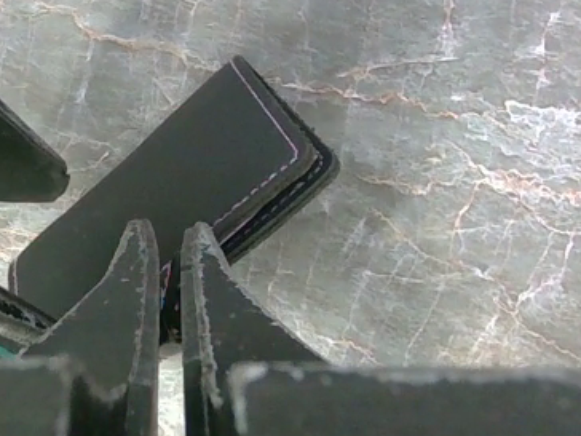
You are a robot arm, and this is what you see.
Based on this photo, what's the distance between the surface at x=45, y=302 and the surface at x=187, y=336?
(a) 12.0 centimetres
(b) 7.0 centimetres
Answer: a
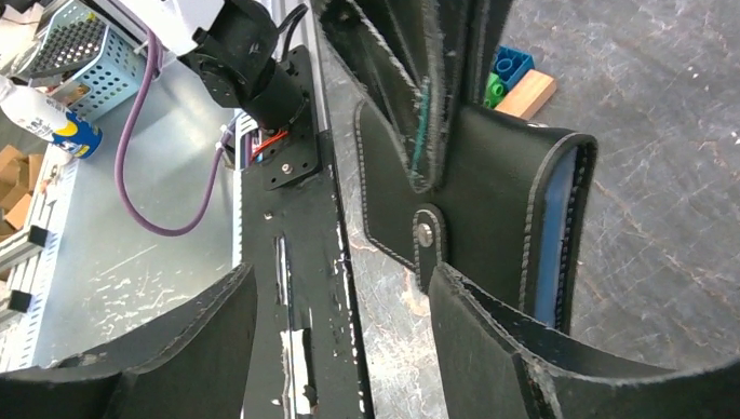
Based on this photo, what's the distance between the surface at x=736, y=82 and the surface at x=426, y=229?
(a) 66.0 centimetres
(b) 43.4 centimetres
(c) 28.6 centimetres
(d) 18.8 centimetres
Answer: c
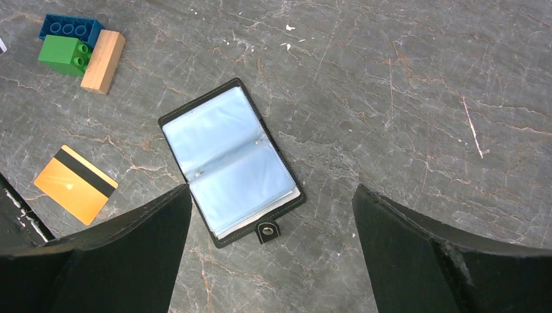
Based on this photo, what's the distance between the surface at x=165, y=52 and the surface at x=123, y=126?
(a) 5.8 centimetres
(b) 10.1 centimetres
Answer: b
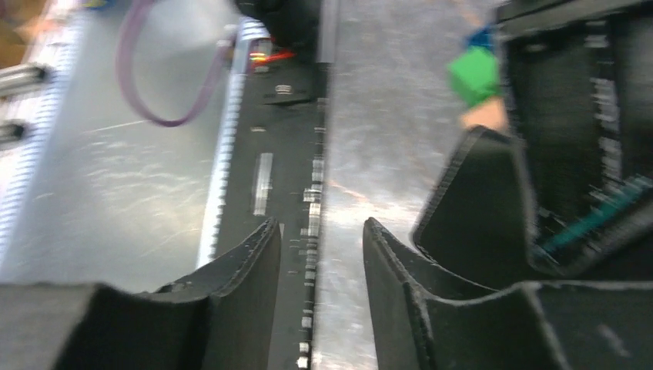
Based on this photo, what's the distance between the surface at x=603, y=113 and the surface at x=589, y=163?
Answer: 1.4 centimetres.
